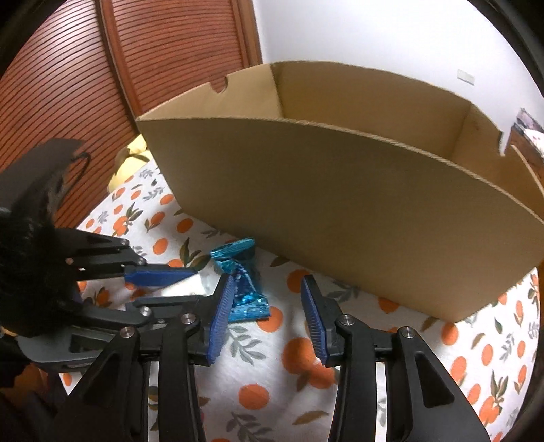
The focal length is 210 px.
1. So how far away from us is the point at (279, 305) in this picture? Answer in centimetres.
15.1
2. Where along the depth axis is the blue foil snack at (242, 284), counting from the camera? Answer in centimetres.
15.3
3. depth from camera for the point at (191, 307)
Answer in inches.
5.2
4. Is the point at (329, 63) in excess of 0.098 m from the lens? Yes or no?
yes
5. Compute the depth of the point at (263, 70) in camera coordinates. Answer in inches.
9.7
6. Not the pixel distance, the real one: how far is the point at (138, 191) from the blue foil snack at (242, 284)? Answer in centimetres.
24.7
